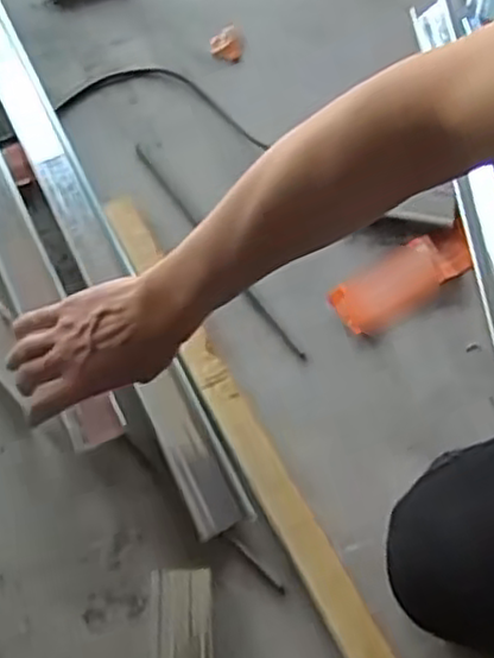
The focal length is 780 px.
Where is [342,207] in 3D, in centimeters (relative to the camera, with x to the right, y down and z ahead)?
(5.9, -7.7, 48.4)

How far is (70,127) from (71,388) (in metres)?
0.37

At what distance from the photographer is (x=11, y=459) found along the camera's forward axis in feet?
2.27

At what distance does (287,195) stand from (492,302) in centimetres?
35.7

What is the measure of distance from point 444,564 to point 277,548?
14.0 cm

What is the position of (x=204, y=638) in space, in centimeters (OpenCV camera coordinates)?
(-3.4, 23.5, 64.0)

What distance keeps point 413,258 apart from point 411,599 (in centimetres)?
31.8

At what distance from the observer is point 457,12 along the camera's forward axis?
3.138 ft

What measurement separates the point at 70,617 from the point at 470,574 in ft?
1.02

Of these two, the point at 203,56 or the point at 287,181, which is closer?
the point at 287,181

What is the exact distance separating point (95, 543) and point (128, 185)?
14.42 inches

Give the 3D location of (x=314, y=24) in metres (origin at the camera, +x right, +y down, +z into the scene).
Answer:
(0.086, -0.391, 0.967)

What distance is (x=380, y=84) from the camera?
43.0cm

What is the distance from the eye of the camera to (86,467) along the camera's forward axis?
2.268ft

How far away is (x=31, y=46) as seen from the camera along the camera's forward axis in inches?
35.85

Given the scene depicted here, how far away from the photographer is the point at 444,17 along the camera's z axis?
95.0cm

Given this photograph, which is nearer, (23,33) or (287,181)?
(287,181)

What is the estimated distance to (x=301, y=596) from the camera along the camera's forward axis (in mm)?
657

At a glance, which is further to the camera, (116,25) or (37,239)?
(116,25)

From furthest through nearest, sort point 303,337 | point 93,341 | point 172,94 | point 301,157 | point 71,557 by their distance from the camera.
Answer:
point 172,94 > point 303,337 > point 71,557 > point 93,341 > point 301,157

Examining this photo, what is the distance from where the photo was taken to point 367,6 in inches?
38.58

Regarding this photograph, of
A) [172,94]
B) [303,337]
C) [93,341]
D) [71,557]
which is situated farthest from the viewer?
[172,94]

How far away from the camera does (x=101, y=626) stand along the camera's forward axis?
0.65m
